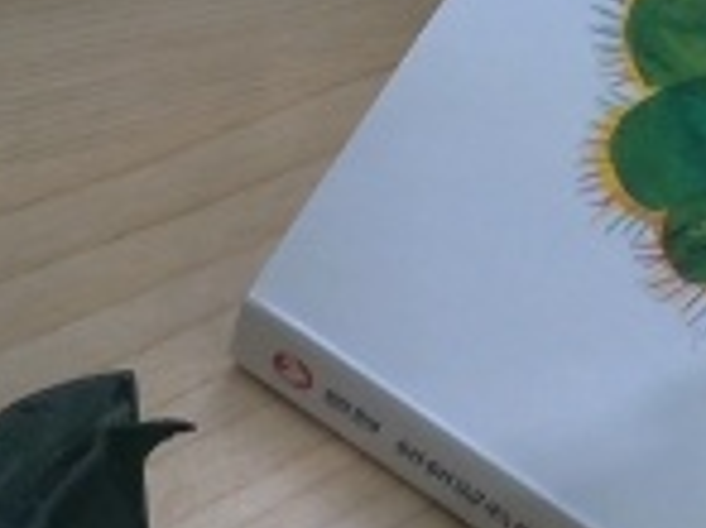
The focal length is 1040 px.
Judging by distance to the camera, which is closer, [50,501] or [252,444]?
[50,501]

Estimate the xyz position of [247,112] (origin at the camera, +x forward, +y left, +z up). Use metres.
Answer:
(0.184, 0.018, 0.026)

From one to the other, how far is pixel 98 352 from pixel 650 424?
0.08 m

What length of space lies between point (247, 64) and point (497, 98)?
6.0 centimetres

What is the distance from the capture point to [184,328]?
15.3cm

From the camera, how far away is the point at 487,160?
14.6cm

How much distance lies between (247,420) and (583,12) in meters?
0.07

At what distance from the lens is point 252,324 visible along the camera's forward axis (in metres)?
0.14

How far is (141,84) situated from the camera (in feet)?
0.60

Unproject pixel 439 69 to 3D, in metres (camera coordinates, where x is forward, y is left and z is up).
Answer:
(0.148, -0.012, 0.027)

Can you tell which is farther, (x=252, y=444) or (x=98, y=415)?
(x=252, y=444)

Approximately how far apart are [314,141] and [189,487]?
7.0 cm

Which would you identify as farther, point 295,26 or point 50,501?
point 295,26

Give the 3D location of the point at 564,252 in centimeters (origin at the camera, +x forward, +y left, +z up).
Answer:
(14.2, -2.9, 0.1)

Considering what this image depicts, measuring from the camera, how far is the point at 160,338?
151mm

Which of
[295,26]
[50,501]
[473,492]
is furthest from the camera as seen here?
[295,26]

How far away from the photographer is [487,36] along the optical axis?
0.15 meters

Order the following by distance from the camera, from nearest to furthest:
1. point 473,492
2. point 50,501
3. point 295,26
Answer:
point 50,501 < point 473,492 < point 295,26

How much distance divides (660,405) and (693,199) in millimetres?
29

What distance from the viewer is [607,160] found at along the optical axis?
5.67 inches

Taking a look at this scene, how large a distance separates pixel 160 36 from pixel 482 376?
9.2 centimetres

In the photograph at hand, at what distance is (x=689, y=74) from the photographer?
0.14 m

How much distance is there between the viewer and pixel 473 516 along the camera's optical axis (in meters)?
0.14
